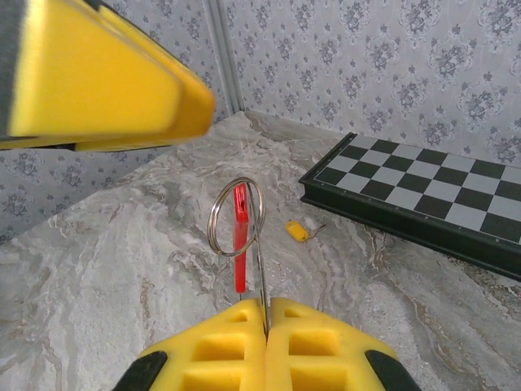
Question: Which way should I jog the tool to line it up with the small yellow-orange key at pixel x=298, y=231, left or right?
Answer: right

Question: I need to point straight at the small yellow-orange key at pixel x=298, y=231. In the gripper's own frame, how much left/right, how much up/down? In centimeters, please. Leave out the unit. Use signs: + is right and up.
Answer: (5.6, -18.5)

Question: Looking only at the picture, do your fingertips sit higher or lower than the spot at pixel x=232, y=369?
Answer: higher

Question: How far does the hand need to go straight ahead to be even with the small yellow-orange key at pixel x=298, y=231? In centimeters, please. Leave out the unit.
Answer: 34.8

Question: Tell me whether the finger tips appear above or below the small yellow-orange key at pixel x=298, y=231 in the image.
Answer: below

